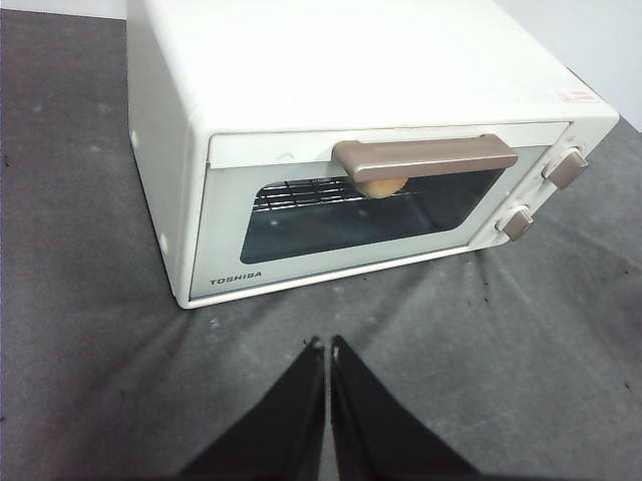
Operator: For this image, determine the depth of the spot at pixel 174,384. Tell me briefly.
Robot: 13.4 inches from the camera.
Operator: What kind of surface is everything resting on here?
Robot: A dark grey, flat surface
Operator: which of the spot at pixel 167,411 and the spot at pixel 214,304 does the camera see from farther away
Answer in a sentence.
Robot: The spot at pixel 214,304 is deeper.
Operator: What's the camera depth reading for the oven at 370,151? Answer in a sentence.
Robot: The camera is 10.6 inches from the oven at 370,151.
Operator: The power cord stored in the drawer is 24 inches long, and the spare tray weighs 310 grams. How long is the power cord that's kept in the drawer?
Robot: 24 inches
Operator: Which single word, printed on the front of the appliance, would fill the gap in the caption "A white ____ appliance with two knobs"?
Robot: Toshiba
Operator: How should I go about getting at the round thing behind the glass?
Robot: Grip the brown handle and gently pull the door open before reaching in.
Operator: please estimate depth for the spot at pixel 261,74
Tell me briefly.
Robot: Approximately 10.3 inches.
